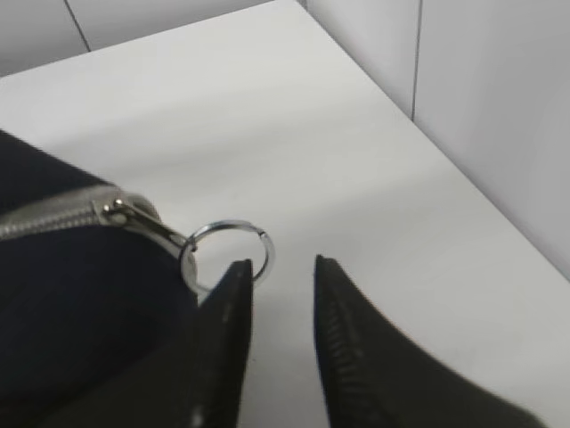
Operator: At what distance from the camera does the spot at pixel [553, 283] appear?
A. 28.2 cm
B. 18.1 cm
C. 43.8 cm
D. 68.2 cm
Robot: A
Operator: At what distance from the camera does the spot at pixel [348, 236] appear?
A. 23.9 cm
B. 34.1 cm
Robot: B
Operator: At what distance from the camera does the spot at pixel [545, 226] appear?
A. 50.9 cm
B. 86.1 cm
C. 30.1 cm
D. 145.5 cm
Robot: C
